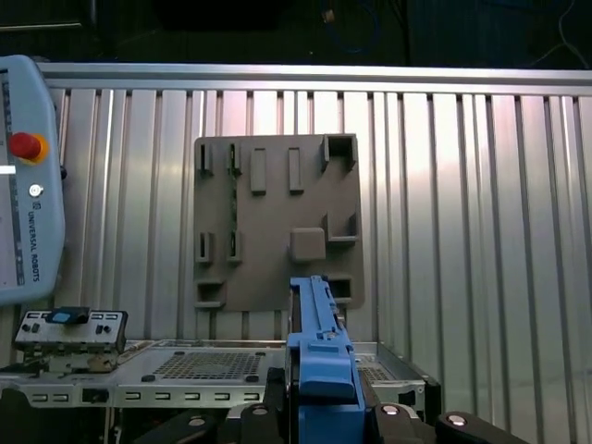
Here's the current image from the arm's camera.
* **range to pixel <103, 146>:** 466 mm.
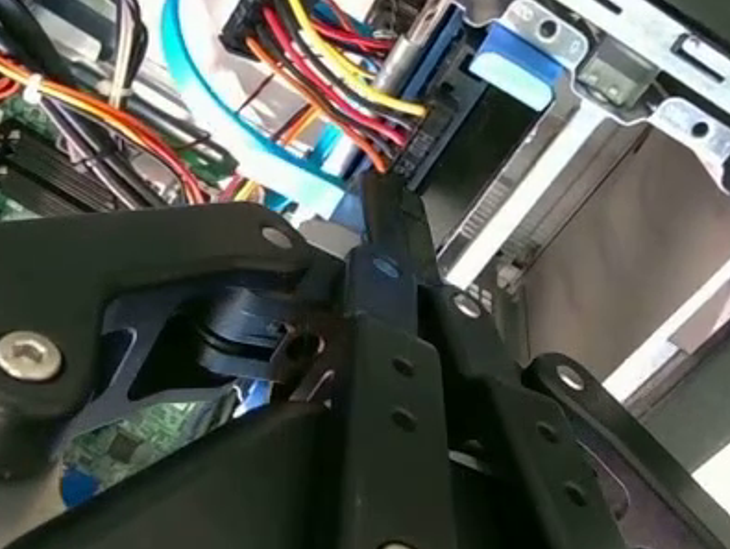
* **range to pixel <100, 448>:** 415 mm.
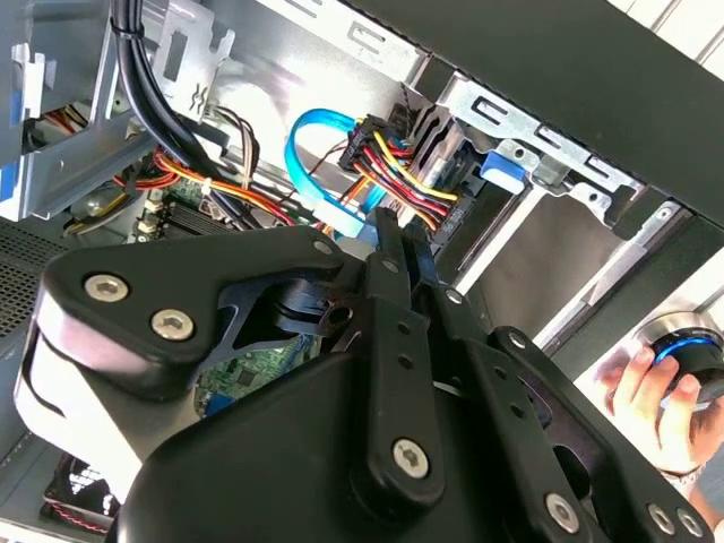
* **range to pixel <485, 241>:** 195 mm.
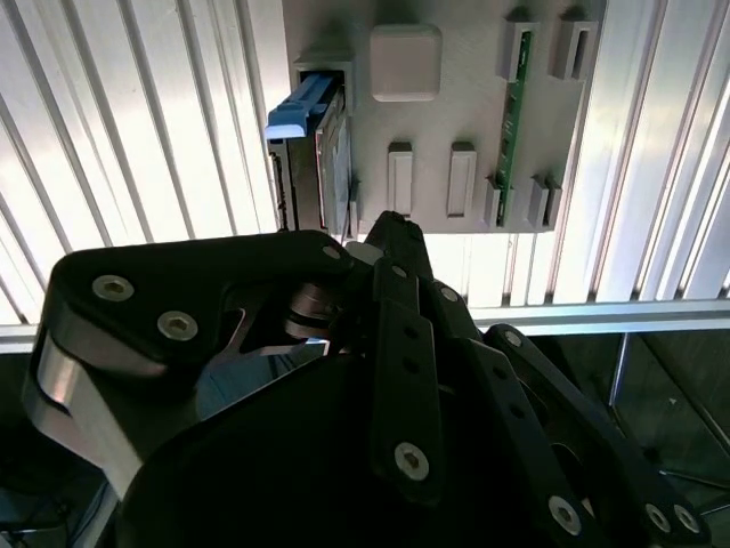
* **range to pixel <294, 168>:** 201 mm.
